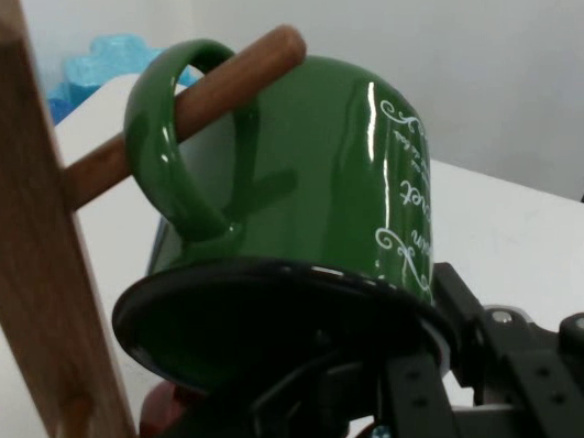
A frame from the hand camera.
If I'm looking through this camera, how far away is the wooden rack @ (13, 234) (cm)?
14.4 cm
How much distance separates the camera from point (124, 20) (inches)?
35.7 in
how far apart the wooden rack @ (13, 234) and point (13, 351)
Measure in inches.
1.6 in
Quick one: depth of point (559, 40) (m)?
0.884 m
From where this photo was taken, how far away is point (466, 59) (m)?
0.947 m
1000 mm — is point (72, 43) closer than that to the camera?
Yes
